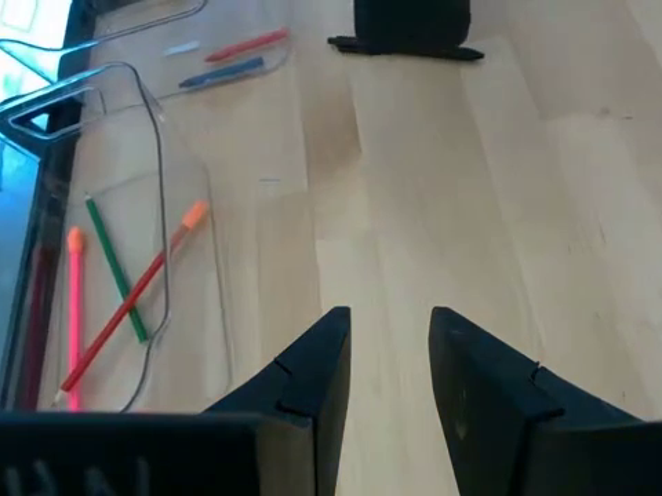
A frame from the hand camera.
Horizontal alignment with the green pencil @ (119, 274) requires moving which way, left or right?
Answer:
Looks like left.
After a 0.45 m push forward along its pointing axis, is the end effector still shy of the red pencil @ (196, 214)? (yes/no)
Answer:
no
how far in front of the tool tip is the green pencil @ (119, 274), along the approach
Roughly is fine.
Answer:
0.25 m along the approach axis.
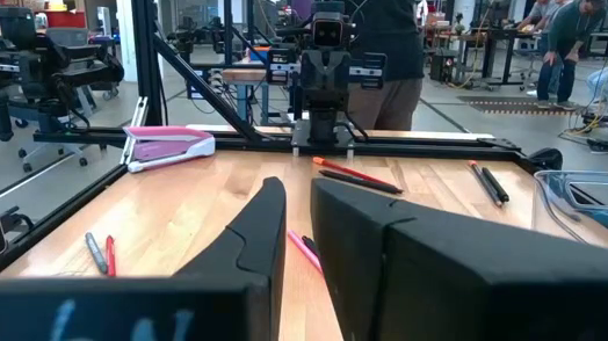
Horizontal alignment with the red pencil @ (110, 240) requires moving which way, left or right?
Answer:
Looks like left.
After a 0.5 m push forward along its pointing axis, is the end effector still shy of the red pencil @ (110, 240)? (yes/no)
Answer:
no
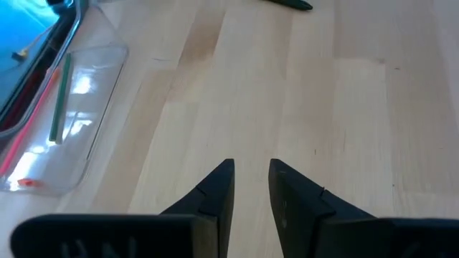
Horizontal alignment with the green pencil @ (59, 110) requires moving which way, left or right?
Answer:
Looks like left.
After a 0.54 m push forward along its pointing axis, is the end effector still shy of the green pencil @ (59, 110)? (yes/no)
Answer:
no
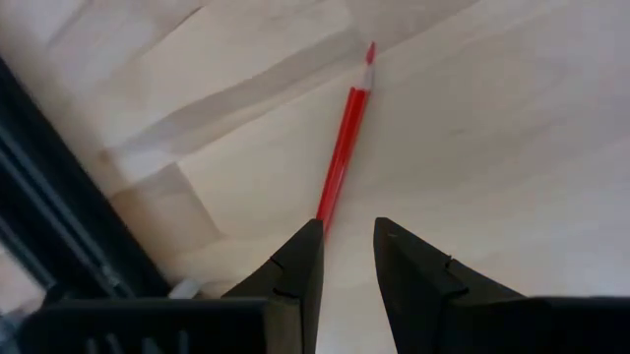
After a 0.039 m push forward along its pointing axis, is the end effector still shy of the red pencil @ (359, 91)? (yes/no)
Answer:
no
